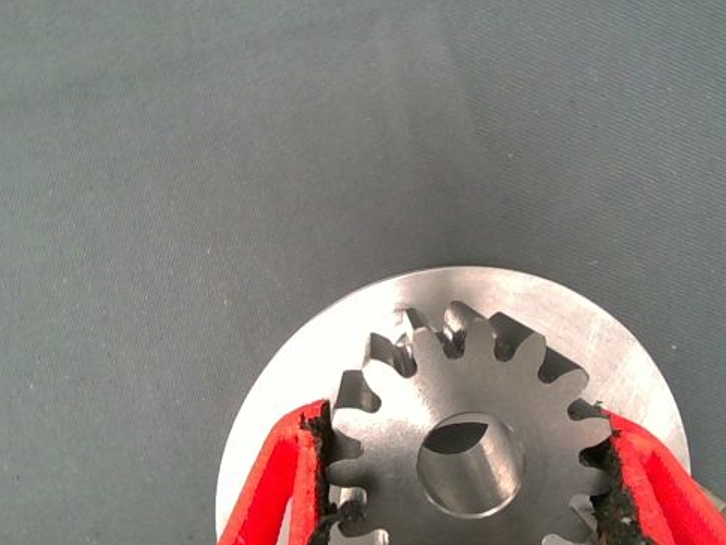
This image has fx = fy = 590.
what's the real distance the round steel plate near (574,319) to the spot at pixel (530,451)
Tell me briefly.
=> Estimated: 9.2 centimetres.
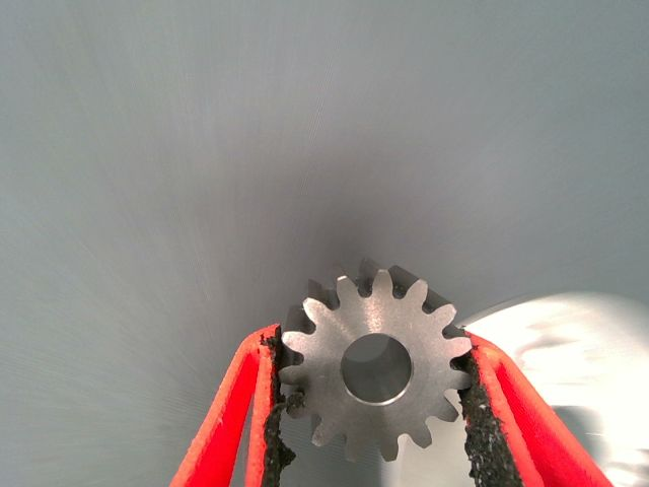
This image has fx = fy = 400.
what's the real distance the smaller gear near (376,363) to the bright plate near (569,355)
Tell me briefly.
=> Estimated: 12.6 centimetres.
